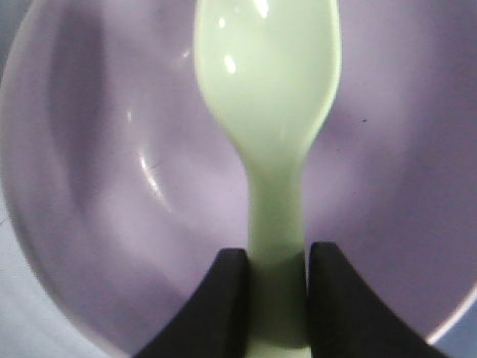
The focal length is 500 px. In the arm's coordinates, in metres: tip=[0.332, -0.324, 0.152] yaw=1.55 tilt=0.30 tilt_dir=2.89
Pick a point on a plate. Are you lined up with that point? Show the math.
Plate: pixel (7, 301)
Where the gripper would land: (276, 277)
Gap right in the picture ~ -0.084 m
Gap up in the picture ~ -0.025 m
Picture right, in the arm's axes = (cos(yaw), sin(yaw)) = (cos(1.55), sin(1.55)) = (0.021, 1.000)
Picture up, in the arm's axes = (-sin(yaw), cos(yaw)) = (-1.000, 0.021)
Move = gap right * picture right + gap up * picture up = -0.084 * (0.021, 1.000) + (-0.025) * (-1.000, 0.021) = (0.023, -0.085) m
Target = tip + move = (0.332, -0.324) + (0.023, -0.085) = (0.355, -0.409) m
Length of the move = sqrt(0.023**2 + (-0.085)**2) = 0.088 m
Lined up (within 0.02 m)? 0.088 >= 0.02, so no
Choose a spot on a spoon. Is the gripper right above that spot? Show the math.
Spoon: pixel (267, 36)
Where the gripper would land: (276, 277)
Gap right in the picture ~ -0.003 m
Gap up in the picture ~ 0.057 m
Picture right, in the arm's axes = (cos(yaw), sin(yaw)) = (cos(1.55), sin(1.55)) = (0.021, 1.000)
Picture up, in the arm's axes = (-sin(yaw), cos(yaw)) = (-1.000, 0.021)
Move = gap right * picture right + gap up * picture up = -0.003 * (0.021, 1.000) + 0.057 * (-1.000, 0.021) = (-0.057, -0.002) m
Target = tip + move = (0.332, -0.324) + (-0.057, -0.002) = (0.275, -0.326) m
Length of the move = sqrt((-0.057)**2 + (-0.002)**2) = 0.057 m
Lined up (within 0.02 m)? 0.057 >= 0.02, so no
